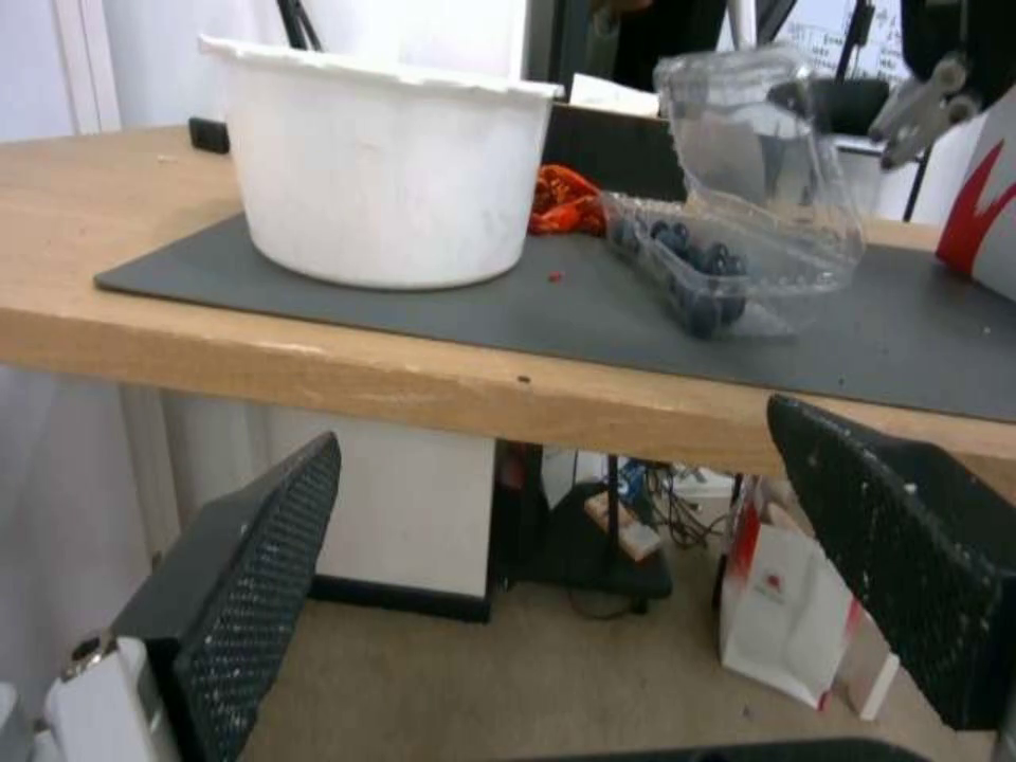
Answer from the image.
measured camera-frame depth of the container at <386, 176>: 26.5 centimetres
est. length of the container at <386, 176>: 17.8 centimetres
